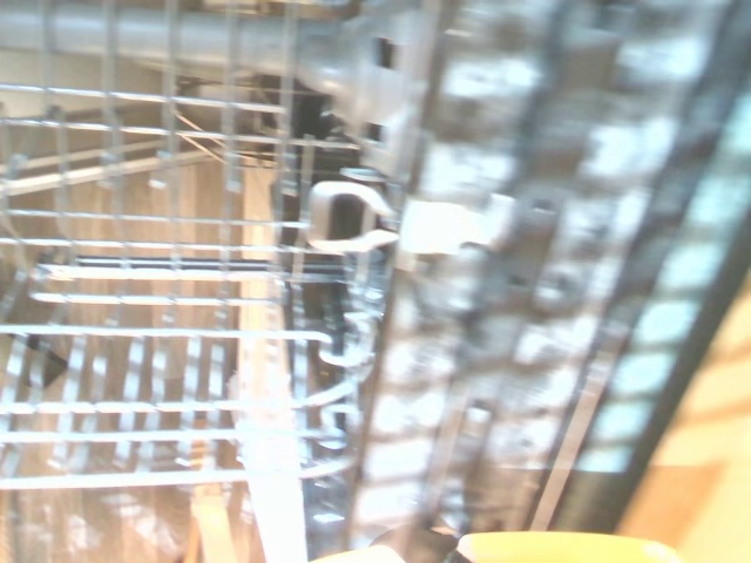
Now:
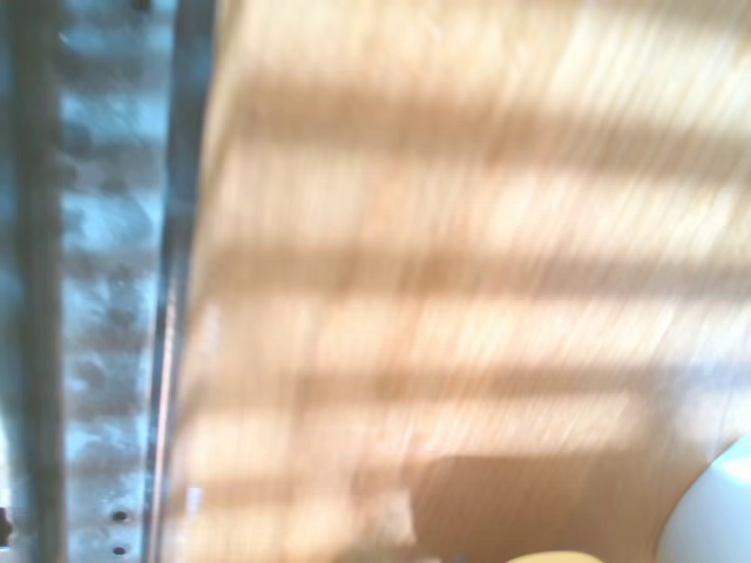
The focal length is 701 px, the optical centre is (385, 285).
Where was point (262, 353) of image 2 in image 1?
out of view
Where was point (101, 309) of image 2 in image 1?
[588, 224]
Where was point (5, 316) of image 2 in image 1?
[523, 233]
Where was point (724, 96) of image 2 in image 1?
out of view
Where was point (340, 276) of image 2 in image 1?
out of view
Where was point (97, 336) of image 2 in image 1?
[578, 247]
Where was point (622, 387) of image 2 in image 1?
out of view
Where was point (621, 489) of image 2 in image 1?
out of view
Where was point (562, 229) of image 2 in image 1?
out of view
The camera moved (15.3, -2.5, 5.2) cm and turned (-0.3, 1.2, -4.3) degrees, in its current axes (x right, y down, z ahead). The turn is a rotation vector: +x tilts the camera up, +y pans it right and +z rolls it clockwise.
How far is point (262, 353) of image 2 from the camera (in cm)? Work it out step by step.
In image 1: out of view, so can't triangulate
Depth ≈ 12.6 cm
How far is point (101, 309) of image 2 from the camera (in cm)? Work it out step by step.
In image 1: (588, 224)
Lens distortion: small
With the camera's turn undone = (588, 224) rotated by (0.3, -1.2, 4.3) degrees = (576, 235)
Shift in x = 576 - 101 = 475 px
Pixels from centre = 576 - 385 = 191 px
Depth = (focal length * move right - pixels from centre * move ahead) / shift = (701 * 15.3 - 191 * 5.2) / 475 = (10725.3 - 993.2) / 475 = 9732.1 / 475 = 20.5 cm
